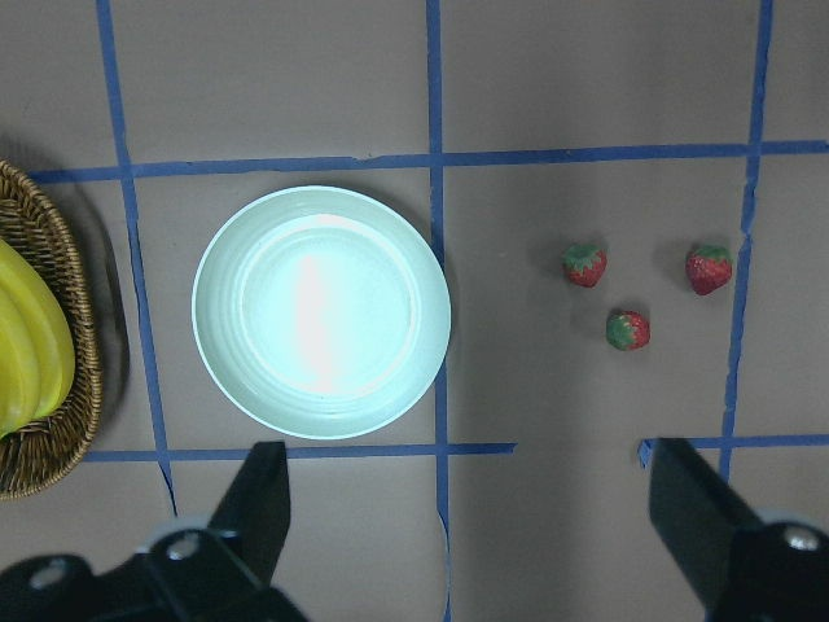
Aligning the TCP with the strawberry at x=706, y=264 requires a shift to the right.
The forward offset of the strawberry at x=706, y=264 from the gripper's fingertips along the gripper's pointing direction is 30 cm.
Seen from the wrist camera, the strawberry at x=706, y=264 sits off the gripper axis vertically, at 1 cm up.
